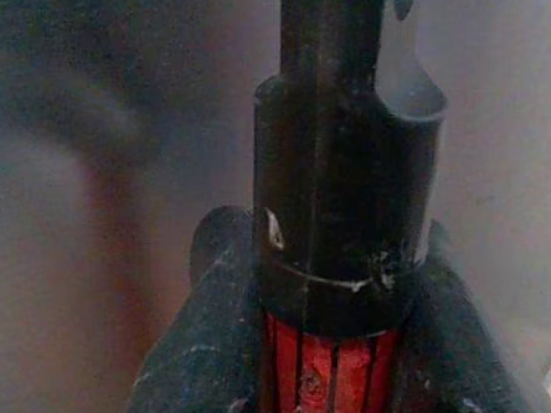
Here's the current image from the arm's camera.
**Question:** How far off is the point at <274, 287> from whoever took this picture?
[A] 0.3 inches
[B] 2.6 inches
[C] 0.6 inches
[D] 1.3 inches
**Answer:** [B]

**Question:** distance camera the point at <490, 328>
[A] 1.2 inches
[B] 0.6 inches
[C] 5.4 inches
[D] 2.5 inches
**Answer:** [D]

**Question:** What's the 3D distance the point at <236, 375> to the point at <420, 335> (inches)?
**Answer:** 1.0 inches

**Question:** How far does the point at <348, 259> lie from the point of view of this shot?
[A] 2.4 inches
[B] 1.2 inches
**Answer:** [A]

